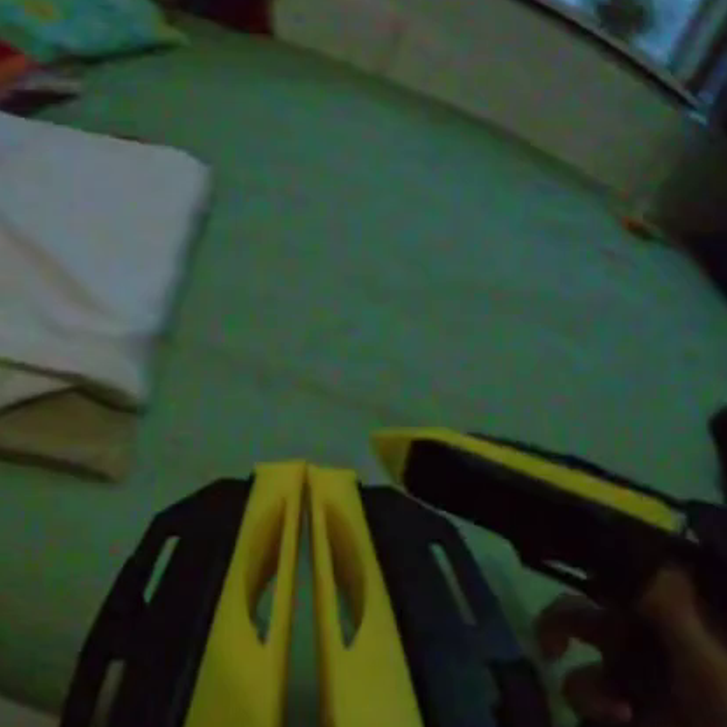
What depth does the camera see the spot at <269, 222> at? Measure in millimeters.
I'd estimate 899 mm.
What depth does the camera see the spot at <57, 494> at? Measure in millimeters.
I'd estimate 437 mm.
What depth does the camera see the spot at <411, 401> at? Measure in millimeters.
I'd estimate 702 mm.
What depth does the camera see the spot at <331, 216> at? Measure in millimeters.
I'd estimate 989 mm.
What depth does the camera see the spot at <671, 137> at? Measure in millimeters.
I'd estimate 2380 mm.
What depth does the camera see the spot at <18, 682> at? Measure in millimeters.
I'd estimate 324 mm.
